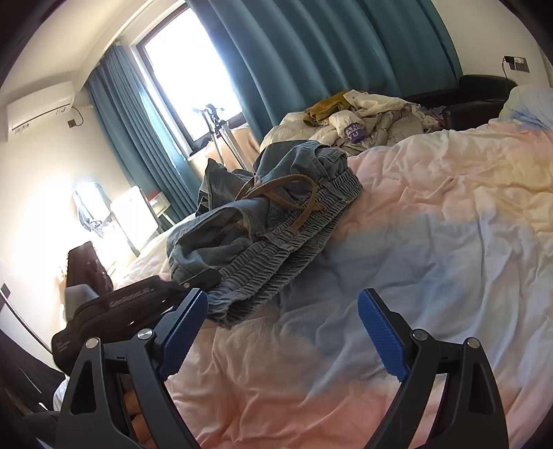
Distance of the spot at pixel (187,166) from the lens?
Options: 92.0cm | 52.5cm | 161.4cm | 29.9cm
161.4cm
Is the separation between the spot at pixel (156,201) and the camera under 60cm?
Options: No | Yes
No
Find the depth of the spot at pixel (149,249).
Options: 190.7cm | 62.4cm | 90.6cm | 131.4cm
62.4cm
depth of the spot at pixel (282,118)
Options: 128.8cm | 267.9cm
128.8cm
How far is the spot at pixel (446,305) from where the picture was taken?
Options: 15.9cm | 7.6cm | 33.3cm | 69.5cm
15.9cm
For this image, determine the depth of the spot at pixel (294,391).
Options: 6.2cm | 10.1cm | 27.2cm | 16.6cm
16.6cm
